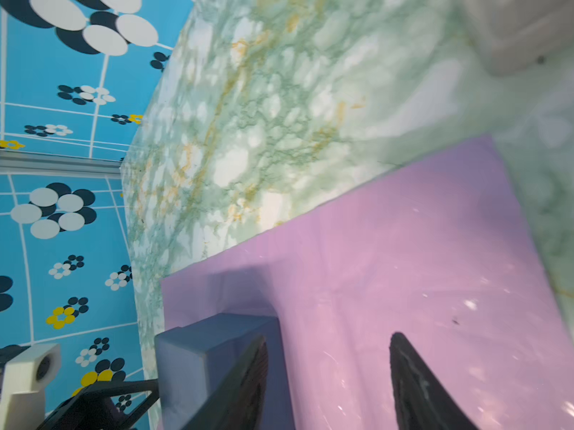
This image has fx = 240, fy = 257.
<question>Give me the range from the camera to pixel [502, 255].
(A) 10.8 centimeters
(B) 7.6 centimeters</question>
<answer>A</answer>
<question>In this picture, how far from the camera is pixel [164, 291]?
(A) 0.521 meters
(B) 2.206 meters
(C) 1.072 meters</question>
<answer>A</answer>
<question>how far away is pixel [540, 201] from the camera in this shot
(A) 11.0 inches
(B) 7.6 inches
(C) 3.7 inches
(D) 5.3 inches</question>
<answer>C</answer>
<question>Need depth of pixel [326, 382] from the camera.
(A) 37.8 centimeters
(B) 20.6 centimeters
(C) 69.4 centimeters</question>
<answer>B</answer>
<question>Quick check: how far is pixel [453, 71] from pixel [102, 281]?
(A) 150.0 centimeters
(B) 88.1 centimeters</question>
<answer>B</answer>
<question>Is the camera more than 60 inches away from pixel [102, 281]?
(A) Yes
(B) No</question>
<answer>B</answer>
